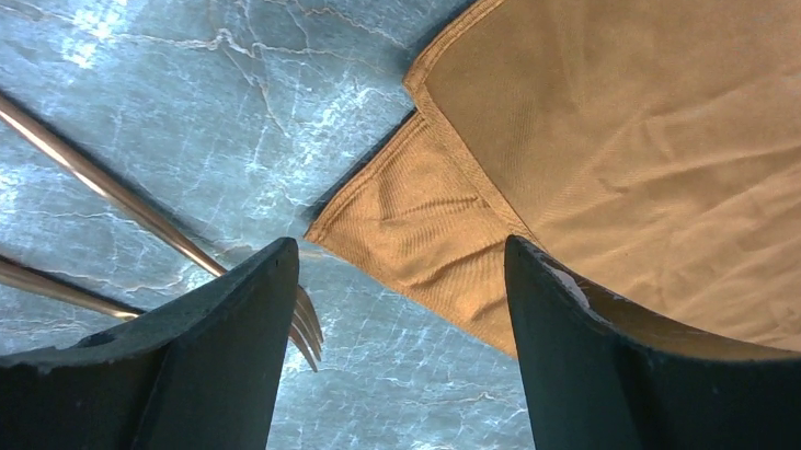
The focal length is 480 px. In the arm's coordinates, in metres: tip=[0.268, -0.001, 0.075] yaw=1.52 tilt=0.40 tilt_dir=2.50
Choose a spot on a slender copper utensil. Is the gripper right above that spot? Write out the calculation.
Slender copper utensil: pixel (37, 135)
Going straight down, the gripper lands at: (363, 152)
Offset right in the image ≈ -0.115 m
Offset up in the image ≈ 0.025 m
Image right, in the arm's axes = (cos(yaw), sin(yaw)) = (cos(1.52), sin(1.52)) = (0.051, 0.999)
Image up, in the arm's axes = (-sin(yaw), cos(yaw)) = (-0.999, 0.051)
Move = offset right × image right + offset up × image up = -0.115 × (0.051, 0.999) + 0.025 × (-0.999, 0.051) = (-0.031, -0.114) m
Goal = tip + move = (0.268, -0.001) + (-0.031, -0.114) = (0.237, -0.115) m
Distance to move = √((-0.031)² + (-0.114)²) = 0.118 m
Lined up (within 0.02 m)? 0.118 ≥ 0.02, so no
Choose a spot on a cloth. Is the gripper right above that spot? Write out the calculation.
Cloth: pixel (631, 133)
Going straight down, the gripper lands at: (363, 152)
Offset right in the image ≈ 0.133 m
Offset up in the image ≈ -0.005 m (measured parallel to the ground, though from here the point appears above the landing spot)
Image right, in the arm's axes = (cos(yaw), sin(yaw)) = (cos(1.52), sin(1.52)) = (0.051, 0.999)
Image up, in the arm's axes = (-sin(yaw), cos(yaw)) = (-0.999, 0.051)
Move = offset right × image right + offset up × image up = 0.133 × (0.051, 0.999) + (-0.005) × (-0.999, 0.051) = (0.012, 0.133) m
Goal = tip + move = (0.268, -0.001) + (0.012, 0.133) = (0.280, 0.132) m
Distance to move = √(0.012² + 0.133²) = 0.134 m
Lined up (within 0.02 m)? 0.134 ≥ 0.02, so no
